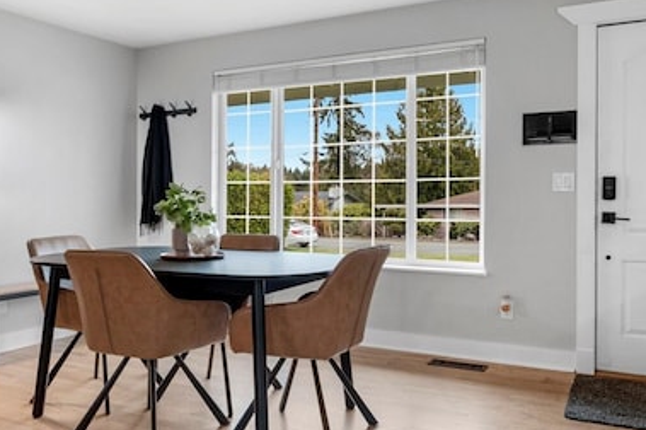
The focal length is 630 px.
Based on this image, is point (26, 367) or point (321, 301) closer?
point (321, 301)

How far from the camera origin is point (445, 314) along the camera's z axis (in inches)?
170

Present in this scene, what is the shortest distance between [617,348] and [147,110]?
160 inches

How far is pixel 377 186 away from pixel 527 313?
1.34 metres

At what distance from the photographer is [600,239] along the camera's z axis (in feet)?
12.9

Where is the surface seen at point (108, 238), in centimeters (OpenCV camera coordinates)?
(-183, 20, 530)

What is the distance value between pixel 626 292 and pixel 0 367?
388 cm

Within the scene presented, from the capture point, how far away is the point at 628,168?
387 centimetres

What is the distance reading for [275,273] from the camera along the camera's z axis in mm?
2446

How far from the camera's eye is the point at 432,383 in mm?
3648

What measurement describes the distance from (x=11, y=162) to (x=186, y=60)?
1664 mm

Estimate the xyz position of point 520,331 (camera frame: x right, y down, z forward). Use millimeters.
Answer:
(1260, 750, 4103)

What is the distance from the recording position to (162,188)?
5.29 metres

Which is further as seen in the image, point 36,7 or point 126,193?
point 126,193

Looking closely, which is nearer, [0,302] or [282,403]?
[282,403]

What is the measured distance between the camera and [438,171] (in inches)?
174

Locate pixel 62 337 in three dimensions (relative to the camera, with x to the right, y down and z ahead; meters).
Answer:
(-2.01, 0.94, 4.75)

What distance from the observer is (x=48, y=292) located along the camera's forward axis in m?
2.99

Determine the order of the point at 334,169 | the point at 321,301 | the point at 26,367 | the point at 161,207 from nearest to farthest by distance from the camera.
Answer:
the point at 321,301 < the point at 161,207 < the point at 26,367 < the point at 334,169

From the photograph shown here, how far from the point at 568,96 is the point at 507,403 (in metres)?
1.91

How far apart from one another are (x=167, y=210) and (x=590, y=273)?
2.56 m

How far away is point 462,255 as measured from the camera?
172 inches

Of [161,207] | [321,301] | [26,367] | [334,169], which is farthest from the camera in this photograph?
[334,169]
